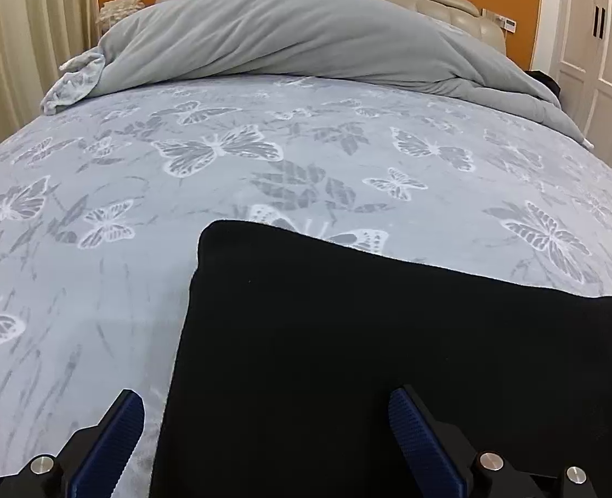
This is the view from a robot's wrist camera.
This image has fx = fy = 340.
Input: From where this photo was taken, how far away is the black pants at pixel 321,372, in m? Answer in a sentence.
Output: It's roughly 0.125 meters from the lens.
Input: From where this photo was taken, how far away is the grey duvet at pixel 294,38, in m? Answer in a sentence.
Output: It's roughly 0.719 meters from the lens.
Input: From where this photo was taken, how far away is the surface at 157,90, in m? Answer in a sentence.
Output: It's roughly 0.685 meters from the lens.
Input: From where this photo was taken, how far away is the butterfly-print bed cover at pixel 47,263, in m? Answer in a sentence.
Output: It's roughly 0.216 meters from the lens.
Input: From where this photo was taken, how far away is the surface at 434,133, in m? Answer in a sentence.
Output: It's roughly 0.519 meters from the lens.
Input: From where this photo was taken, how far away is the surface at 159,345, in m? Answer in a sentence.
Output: It's roughly 0.171 meters from the lens.
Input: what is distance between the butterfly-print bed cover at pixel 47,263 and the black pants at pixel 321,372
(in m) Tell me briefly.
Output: Somewhere around 0.235 meters.
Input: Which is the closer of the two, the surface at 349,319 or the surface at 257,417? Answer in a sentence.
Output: The surface at 257,417 is nearer.
